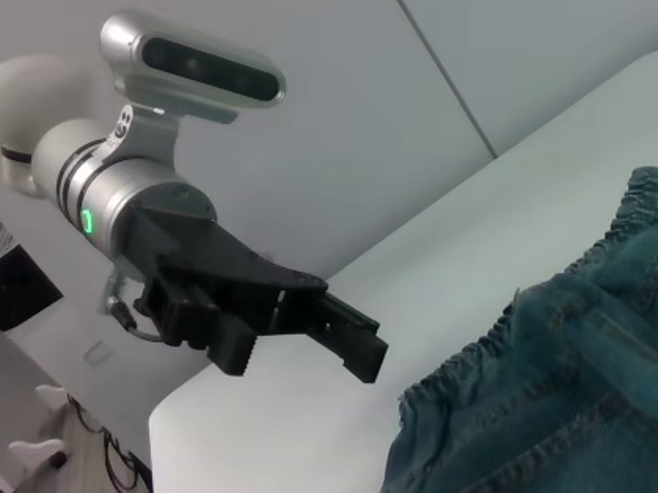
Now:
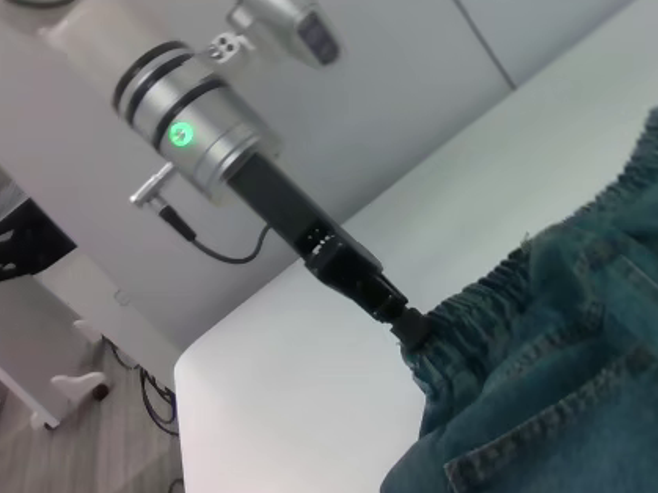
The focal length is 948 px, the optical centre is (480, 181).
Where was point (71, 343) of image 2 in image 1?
[32, 408]
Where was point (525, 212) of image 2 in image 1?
[505, 270]
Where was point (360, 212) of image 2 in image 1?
[342, 270]
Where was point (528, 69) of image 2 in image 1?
[509, 140]
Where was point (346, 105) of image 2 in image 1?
[334, 165]
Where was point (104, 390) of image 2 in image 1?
[62, 458]
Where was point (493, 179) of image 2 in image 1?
[475, 240]
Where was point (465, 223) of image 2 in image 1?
[446, 281]
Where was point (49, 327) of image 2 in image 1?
[11, 391]
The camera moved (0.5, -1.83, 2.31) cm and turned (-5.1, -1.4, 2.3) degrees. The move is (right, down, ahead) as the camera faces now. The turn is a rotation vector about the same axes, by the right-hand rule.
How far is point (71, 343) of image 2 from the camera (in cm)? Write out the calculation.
Match in image 1: (32, 408)
Lens distortion: small
Corrected for the turn = (32, 408) rotated by (5.1, 1.4, -2.3) degrees = (75, 335)
Shift in y = 335 − 343 = -8 px, too small to triangulate
Depth ≈ 274.7 cm
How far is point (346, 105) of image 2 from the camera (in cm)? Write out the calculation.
Match in image 1: (334, 165)
Lens distortion: small
Corrected for the turn = (334, 165) rotated by (5.1, 1.4, -2.3) degrees = (355, 86)
Shift in y = 86 − 105 = -19 px
Pixels from centre = 86 − 181 = -95 px
Depth = (focal length × move down − pixels from centre × move ahead) ÷ shift = (948 × (-1.83) − (-95) × 2.31) ÷ (-19) = (-1734.84 − (-219.45)) ÷ (-19) = -1515.39 ÷ (-19) = 79.8 cm
